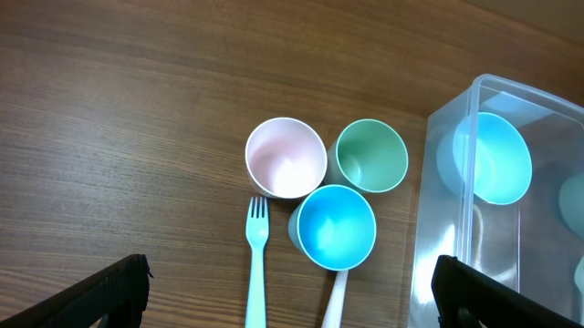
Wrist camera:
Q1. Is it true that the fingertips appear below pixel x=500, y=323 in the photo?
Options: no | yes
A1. no

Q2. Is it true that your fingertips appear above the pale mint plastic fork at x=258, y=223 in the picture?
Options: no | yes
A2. no

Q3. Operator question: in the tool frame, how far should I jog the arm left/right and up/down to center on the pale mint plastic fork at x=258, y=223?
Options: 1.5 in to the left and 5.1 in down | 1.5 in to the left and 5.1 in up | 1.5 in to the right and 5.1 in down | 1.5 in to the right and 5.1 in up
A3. 1.5 in to the left and 5.1 in down

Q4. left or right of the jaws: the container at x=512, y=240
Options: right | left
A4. right

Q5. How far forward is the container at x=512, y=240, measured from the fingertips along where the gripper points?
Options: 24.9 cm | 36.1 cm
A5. 24.9 cm

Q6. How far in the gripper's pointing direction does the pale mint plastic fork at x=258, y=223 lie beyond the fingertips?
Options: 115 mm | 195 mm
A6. 195 mm

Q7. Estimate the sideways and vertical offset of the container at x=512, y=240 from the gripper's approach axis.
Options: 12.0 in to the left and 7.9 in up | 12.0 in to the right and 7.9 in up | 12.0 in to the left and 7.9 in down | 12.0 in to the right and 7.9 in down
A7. 12.0 in to the right and 7.9 in down

